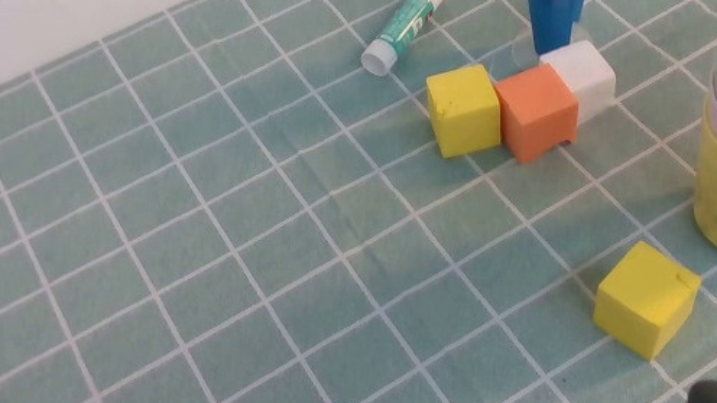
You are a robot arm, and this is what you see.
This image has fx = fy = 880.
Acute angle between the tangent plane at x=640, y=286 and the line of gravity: 89°
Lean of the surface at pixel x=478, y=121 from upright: 1°
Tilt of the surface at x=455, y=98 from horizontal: 2°
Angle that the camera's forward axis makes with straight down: 37°
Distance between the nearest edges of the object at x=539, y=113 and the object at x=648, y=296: 9.4 centimetres
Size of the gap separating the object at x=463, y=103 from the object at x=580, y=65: 3.6 centimetres
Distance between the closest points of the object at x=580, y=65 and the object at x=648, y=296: 11.1 centimetres
